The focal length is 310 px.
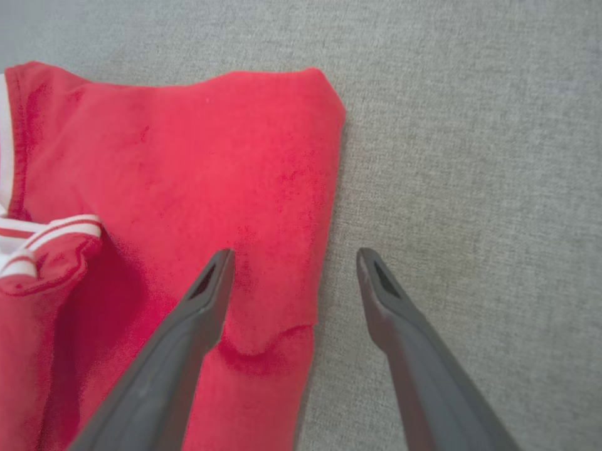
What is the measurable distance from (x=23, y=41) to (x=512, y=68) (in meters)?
0.352

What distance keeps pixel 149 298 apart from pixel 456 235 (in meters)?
0.125

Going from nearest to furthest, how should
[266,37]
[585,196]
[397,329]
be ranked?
[397,329] < [585,196] < [266,37]

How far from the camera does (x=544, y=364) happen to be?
9.8 centimetres

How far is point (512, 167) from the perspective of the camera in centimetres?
11.1

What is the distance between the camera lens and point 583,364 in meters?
0.094

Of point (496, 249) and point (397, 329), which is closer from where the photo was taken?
point (397, 329)

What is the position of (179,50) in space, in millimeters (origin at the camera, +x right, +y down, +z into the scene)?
(-70, -101, 175)

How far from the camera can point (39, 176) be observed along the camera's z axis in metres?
0.152

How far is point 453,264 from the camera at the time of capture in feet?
0.362

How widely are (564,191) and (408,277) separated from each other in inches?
2.44

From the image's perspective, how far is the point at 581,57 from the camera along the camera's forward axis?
112 mm

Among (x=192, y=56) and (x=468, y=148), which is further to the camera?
(x=192, y=56)

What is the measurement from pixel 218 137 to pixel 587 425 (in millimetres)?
163

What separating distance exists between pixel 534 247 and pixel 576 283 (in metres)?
0.017

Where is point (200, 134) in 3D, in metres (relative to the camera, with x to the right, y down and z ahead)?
(-0.042, -0.038, 0.128)

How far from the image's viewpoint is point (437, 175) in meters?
0.118

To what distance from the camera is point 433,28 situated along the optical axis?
132mm

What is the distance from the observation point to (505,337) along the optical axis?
102mm

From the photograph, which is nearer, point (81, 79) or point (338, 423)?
point (338, 423)

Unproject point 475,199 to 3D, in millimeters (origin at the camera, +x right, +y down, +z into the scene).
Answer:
(64, -10, 112)

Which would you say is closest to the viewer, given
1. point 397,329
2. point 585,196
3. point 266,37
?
point 397,329

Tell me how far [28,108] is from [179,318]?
0.162m
